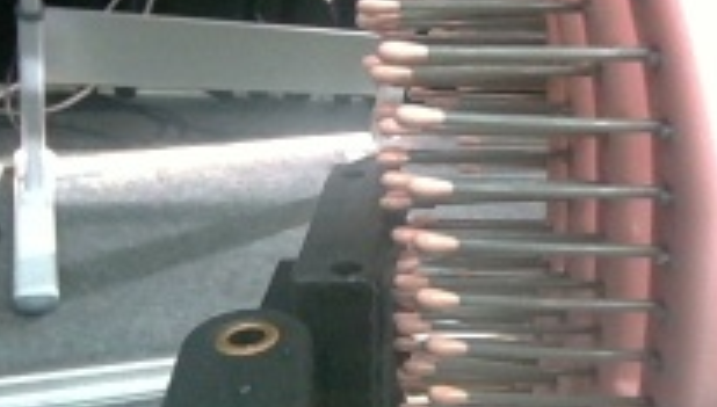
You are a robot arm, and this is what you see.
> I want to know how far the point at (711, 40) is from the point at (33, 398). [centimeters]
Around 127 cm.
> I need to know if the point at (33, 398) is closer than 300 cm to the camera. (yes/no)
yes
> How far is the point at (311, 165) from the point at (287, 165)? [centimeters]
Best guess: 6 cm.
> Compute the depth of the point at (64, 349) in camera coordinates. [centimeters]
Roughly 127 cm.
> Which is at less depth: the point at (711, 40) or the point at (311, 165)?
I'd say the point at (711, 40).
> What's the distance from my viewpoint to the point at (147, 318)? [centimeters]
I'd estimate 137 cm.
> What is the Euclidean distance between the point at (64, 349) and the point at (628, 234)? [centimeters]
Roughly 132 cm in a straight line.
